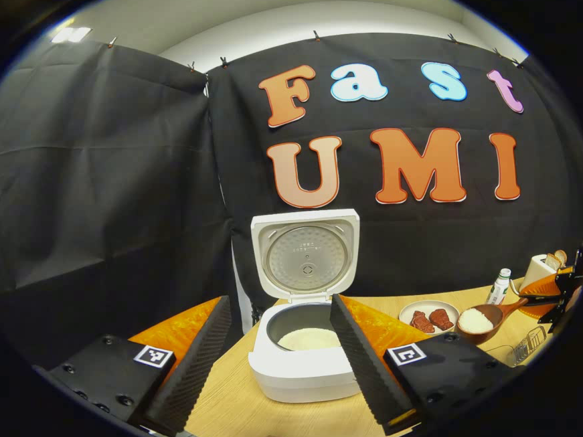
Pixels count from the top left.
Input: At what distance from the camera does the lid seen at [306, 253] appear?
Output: 477 mm
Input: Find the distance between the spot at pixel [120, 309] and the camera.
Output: 463 mm
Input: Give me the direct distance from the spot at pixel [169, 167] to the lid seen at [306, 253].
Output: 663 mm
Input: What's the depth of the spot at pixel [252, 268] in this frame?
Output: 1083 mm
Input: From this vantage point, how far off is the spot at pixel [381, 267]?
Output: 778 mm
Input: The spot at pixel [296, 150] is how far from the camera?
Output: 864 mm
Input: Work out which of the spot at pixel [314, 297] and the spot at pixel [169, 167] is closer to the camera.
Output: the spot at pixel [314, 297]
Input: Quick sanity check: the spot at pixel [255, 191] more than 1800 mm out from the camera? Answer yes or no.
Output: no
